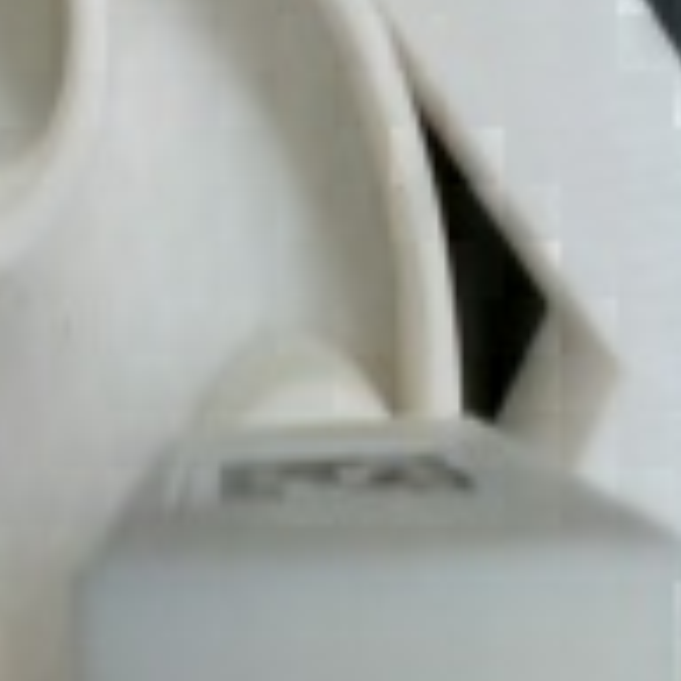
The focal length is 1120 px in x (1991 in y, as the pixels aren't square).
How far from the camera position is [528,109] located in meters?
0.14

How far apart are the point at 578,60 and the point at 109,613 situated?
0.289 feet

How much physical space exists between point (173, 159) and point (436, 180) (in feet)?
0.13

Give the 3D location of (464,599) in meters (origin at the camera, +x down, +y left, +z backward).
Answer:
(0.009, -0.008, -0.069)

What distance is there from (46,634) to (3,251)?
0.04 m

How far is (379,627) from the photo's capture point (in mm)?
69

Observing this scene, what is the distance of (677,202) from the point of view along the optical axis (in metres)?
0.14

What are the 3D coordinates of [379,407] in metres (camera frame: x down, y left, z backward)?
(0.005, -0.005, -0.149)

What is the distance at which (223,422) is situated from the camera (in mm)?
149

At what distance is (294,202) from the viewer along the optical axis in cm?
15.6

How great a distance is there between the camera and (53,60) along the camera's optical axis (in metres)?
0.15

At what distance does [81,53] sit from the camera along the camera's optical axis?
14.0cm

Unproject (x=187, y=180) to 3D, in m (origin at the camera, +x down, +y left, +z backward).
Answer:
(-0.012, 0.021, -0.154)

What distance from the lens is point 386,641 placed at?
0.07 metres

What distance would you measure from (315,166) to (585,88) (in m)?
0.04

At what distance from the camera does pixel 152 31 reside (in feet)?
0.49

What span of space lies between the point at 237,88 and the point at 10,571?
0.163 feet
